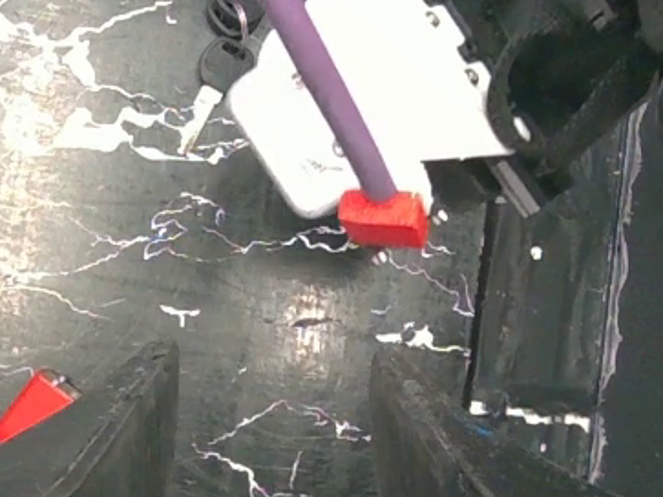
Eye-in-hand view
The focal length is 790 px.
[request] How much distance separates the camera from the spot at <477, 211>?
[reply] 37.0 cm
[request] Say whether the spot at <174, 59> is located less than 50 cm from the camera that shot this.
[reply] yes
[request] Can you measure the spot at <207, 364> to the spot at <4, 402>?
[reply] 8.3 cm
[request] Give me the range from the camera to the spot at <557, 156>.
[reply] 24.0 cm
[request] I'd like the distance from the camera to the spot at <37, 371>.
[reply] 30.2 cm
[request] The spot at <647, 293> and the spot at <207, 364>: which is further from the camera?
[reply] the spot at <647, 293>
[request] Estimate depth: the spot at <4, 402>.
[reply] 30.9 cm
